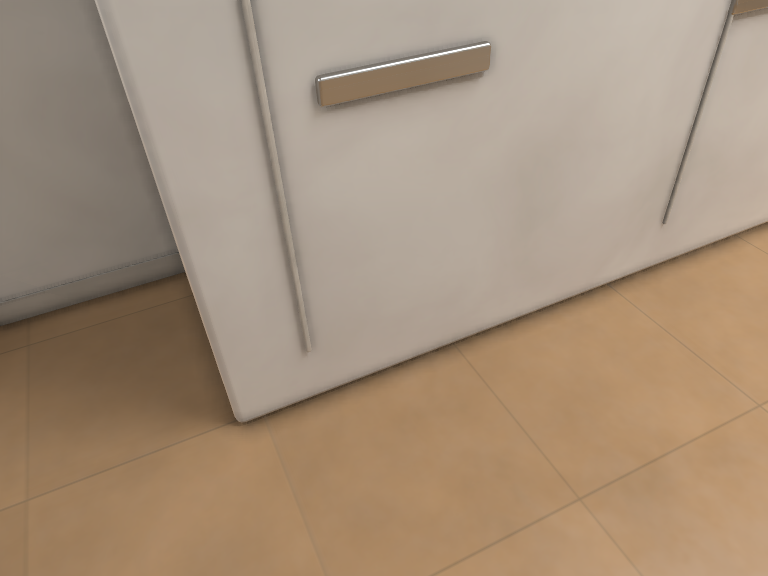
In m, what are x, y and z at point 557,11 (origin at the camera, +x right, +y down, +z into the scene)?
(0.249, -0.396, 0.829)

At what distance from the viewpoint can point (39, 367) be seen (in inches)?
46.37

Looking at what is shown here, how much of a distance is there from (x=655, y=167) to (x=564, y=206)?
21.7 cm

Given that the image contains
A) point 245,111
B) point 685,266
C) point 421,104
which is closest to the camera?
point 245,111

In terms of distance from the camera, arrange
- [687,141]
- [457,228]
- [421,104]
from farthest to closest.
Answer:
[687,141] > [457,228] > [421,104]

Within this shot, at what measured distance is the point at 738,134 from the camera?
3.884ft

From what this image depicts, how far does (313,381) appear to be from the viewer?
105.4 cm

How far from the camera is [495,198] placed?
989 millimetres

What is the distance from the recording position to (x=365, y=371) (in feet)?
3.612

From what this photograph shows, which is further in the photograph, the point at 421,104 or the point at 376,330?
the point at 376,330

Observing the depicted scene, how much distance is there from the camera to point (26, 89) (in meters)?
1.050

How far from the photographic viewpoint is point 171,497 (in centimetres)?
94.0

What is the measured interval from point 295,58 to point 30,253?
84.6 cm

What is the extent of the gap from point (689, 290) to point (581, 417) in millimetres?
464

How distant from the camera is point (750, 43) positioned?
3.424 feet

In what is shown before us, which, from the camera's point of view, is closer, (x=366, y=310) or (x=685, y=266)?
(x=366, y=310)

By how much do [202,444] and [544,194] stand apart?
0.751 metres

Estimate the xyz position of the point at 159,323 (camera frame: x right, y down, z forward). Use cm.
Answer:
(-49.1, 7.8, 126.5)

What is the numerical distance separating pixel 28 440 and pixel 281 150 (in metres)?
0.731

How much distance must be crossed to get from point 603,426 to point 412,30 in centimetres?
72.0

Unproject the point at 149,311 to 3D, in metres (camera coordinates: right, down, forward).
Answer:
(-0.526, 0.053, 1.297)

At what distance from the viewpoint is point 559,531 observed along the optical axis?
0.868 meters

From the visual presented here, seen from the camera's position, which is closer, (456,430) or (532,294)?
(456,430)
